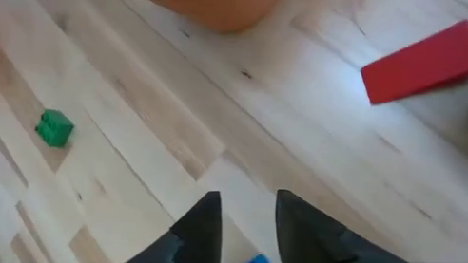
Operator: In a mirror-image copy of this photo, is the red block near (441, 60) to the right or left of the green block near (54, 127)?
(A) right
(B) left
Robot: (B)
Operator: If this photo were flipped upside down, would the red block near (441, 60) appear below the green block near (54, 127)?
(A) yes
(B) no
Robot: (A)
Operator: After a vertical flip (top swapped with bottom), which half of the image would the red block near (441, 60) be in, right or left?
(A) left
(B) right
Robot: (B)
